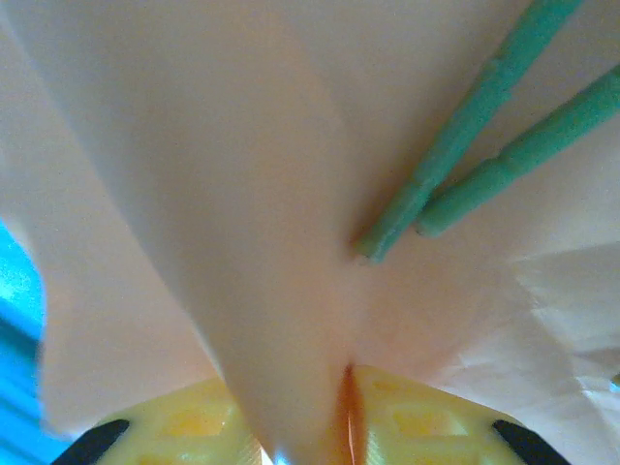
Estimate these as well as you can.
Guess how far the spot at pixel (x=340, y=429) is from the lens. (Unit: cm) Leave out the unit. 8
how far away is the spot at pixel (x=503, y=335) from the camera in this shot
(Unit: cm) Leave out the unit. 9
How far into the scene is the spot at pixel (x=294, y=30), counting from the camera? (Unit: cm) Leave out the unit. 7
